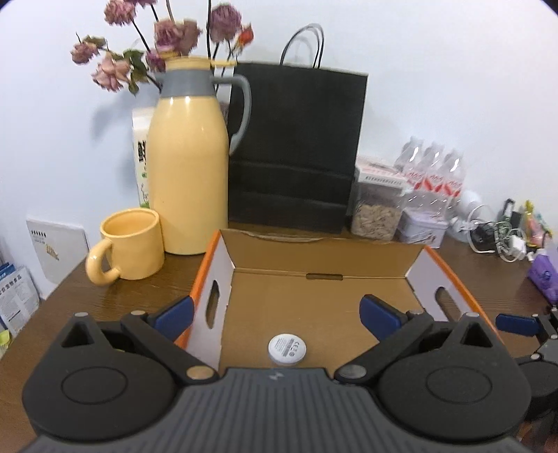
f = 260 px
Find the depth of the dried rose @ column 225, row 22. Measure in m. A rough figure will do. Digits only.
0.31
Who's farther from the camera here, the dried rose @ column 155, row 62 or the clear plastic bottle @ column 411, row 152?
clear plastic bottle
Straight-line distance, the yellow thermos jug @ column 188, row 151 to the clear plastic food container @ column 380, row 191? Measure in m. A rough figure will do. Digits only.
0.35
